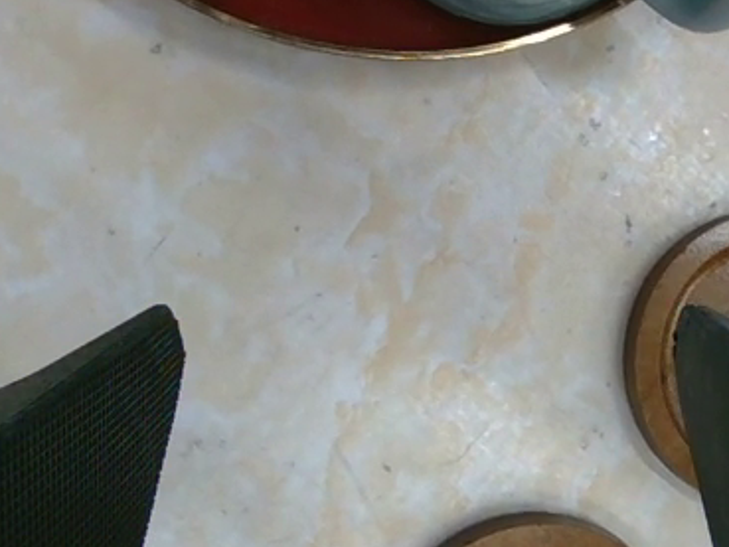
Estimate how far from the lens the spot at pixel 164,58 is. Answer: 29.3 centimetres
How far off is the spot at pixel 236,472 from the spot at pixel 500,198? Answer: 13.2 centimetres
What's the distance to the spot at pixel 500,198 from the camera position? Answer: 30.1 centimetres
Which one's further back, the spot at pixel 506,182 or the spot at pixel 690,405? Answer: the spot at pixel 506,182
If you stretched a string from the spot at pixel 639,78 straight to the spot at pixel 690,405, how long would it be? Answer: 19.4 centimetres
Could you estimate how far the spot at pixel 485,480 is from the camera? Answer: 30.5 centimetres
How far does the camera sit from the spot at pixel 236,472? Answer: 29.9 centimetres
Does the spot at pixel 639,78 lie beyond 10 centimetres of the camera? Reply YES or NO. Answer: YES
